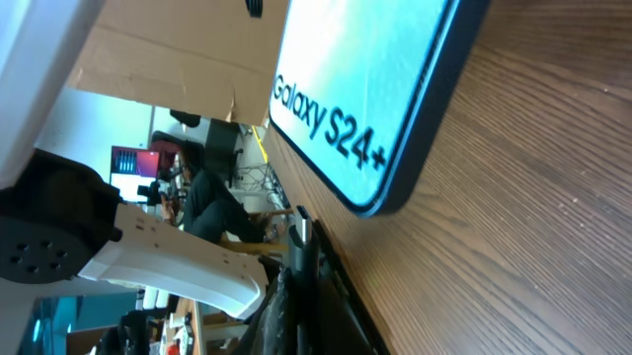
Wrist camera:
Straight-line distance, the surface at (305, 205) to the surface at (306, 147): 0.58 m.
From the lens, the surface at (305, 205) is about 0.67 m away.
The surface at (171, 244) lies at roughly 0.32 m from the camera.
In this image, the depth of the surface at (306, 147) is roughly 0.09 m.
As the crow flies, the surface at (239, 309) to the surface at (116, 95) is 0.63 m.
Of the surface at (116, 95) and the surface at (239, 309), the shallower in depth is the surface at (239, 309).
